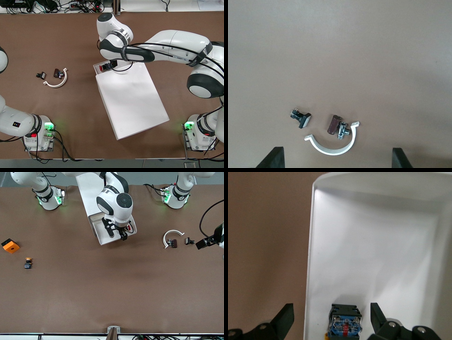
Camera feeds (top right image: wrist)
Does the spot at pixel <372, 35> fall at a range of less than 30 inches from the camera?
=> yes
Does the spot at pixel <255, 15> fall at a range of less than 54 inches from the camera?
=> yes
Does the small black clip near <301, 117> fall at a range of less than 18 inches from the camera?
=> no
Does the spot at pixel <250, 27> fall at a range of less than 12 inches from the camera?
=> no
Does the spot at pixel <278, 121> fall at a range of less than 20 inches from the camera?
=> no
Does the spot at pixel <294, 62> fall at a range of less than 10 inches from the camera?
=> no
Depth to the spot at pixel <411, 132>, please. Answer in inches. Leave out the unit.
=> 23.2
